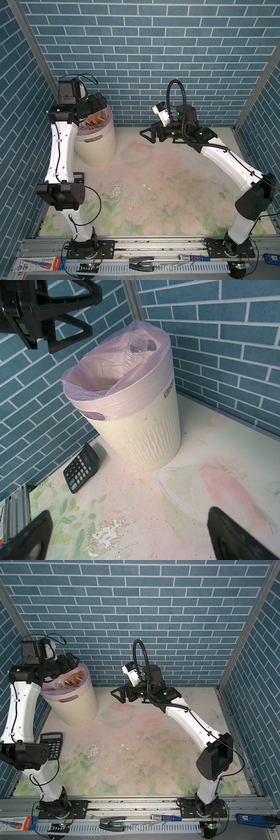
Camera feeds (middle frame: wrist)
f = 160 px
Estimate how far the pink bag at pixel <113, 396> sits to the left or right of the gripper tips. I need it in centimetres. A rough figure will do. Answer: 2 centimetres to the left
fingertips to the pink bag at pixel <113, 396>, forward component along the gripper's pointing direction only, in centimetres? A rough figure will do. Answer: 21 centimetres
